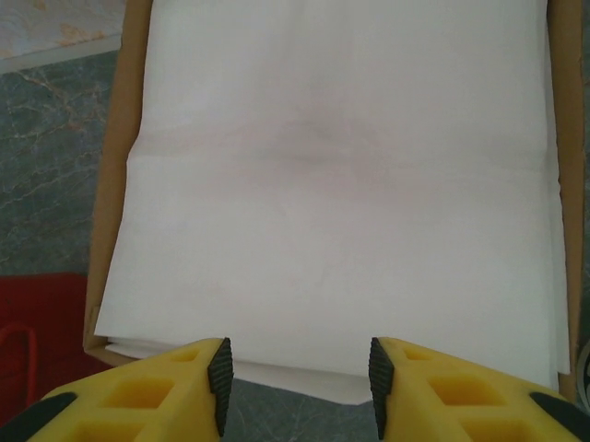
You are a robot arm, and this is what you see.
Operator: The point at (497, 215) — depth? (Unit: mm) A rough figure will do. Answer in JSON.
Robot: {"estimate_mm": 150}
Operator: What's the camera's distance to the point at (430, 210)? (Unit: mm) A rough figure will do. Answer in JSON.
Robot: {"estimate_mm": 157}
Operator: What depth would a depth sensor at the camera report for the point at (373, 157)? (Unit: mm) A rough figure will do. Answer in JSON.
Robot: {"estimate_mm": 167}
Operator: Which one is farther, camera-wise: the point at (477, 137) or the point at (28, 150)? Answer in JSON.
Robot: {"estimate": "point at (28, 150)"}
